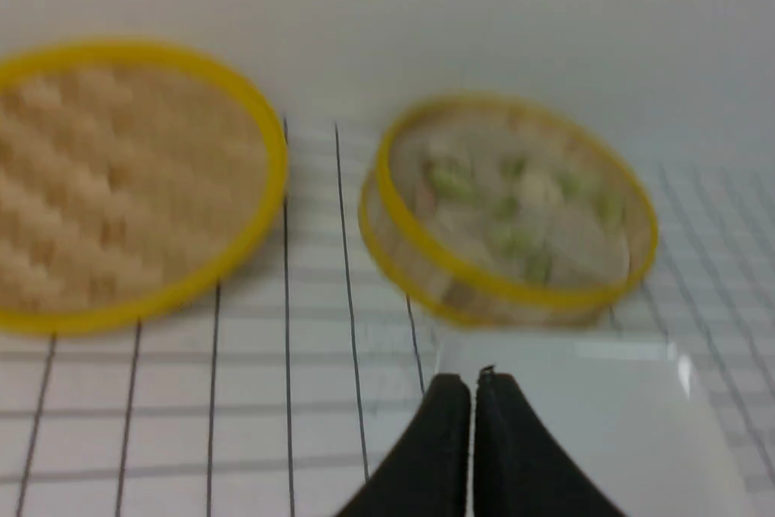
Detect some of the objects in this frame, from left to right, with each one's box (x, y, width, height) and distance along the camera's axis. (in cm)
- bamboo steamer basket: [358, 93, 300, 235]; 51.7 cm
- white cutting board: [437, 332, 318, 185]; 54.1 cm

